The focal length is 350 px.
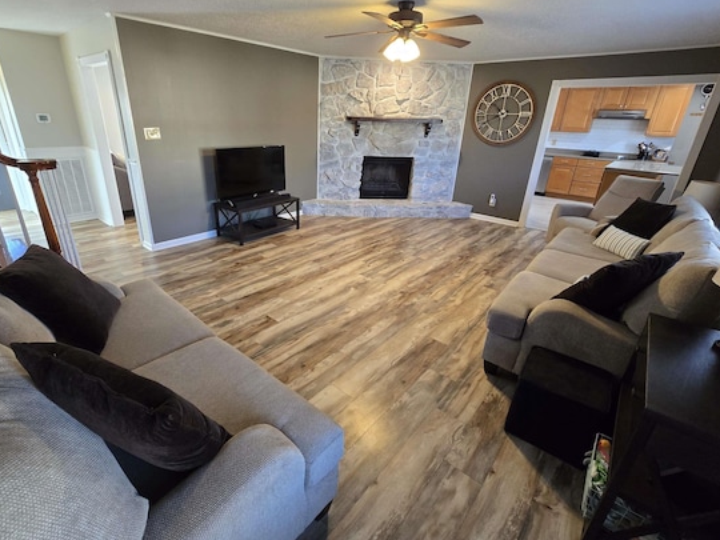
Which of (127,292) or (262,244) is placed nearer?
(127,292)

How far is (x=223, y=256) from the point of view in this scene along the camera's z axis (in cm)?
381

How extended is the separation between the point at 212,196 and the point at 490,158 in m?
4.18

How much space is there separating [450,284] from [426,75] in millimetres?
3640

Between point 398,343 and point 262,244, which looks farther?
point 262,244

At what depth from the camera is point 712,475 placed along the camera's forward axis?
110 centimetres

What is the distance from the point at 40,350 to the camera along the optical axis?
833 millimetres

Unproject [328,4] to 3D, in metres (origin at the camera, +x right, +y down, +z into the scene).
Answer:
(-0.26, -2.13, 2.71)

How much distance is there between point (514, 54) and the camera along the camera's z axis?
4565mm

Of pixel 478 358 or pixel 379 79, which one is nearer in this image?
pixel 478 358

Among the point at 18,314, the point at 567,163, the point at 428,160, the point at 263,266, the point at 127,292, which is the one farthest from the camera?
the point at 567,163

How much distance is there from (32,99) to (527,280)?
5.86 metres

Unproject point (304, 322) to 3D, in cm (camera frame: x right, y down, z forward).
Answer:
(-44, 40, 268)

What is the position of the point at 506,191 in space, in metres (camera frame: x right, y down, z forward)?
(2.22, -1.22, 5.47)

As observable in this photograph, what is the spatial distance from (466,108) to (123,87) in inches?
184

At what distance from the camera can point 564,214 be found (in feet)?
14.0

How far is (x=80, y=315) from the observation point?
1408mm

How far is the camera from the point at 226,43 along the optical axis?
12.6 ft

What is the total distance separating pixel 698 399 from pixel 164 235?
444 cm

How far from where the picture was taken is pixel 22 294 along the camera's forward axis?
1241 mm

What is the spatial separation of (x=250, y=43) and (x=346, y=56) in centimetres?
152

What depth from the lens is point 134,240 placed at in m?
4.10

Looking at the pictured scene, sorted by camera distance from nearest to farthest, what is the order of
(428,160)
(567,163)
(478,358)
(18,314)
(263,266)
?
(18,314) → (478,358) → (263,266) → (428,160) → (567,163)
